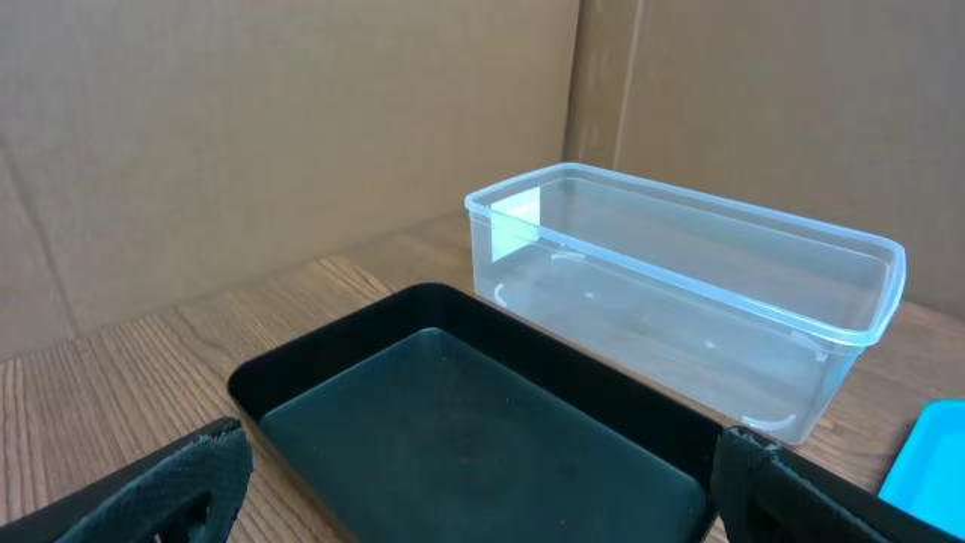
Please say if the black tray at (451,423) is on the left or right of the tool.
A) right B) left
B
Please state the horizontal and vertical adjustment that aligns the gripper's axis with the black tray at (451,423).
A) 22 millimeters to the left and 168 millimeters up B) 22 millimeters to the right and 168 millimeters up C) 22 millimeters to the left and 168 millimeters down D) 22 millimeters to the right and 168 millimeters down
C
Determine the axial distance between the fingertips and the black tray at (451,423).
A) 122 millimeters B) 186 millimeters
B
